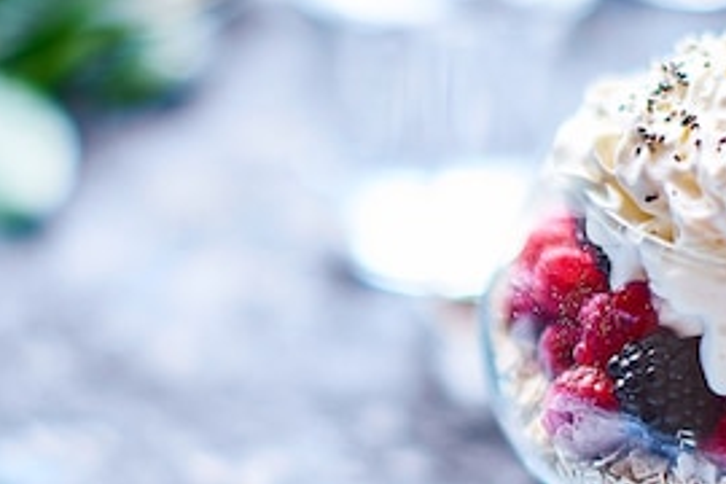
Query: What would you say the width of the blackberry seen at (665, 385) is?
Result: Approx. 18 mm
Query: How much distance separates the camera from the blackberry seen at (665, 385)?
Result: Approx. 513 mm
